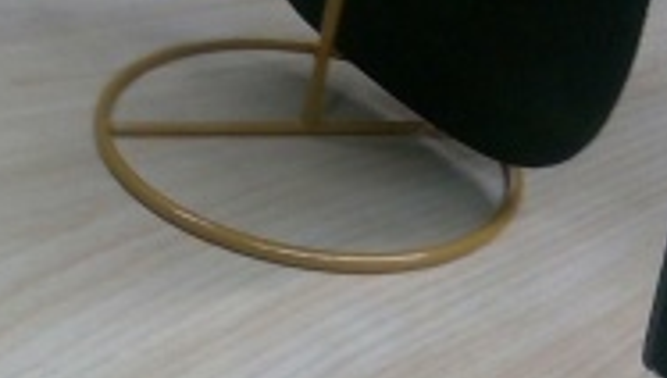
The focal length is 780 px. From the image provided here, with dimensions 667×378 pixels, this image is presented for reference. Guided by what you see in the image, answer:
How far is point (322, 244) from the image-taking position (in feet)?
0.80

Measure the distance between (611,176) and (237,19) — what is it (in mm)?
185

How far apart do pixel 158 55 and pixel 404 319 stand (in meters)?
0.17

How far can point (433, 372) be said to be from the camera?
0.21m

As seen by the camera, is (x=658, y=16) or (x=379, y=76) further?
(x=658, y=16)

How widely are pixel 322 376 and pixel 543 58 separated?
0.11 meters

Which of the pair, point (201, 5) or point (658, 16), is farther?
point (658, 16)

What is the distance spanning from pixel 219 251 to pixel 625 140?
0.647ft

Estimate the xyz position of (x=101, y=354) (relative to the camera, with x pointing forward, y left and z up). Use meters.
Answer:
(0.188, 0.058, -0.042)

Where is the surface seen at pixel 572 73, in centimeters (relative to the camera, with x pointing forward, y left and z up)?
(23.2, -6.7, 3.3)

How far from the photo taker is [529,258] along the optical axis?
0.854 feet

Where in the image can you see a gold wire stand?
[315,130]

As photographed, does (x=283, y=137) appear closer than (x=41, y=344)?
No

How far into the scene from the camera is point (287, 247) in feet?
0.76

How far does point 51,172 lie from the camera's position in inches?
9.69

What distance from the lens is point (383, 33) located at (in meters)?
0.27

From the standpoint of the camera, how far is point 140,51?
333 mm

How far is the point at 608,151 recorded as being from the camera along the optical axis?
33.4 cm
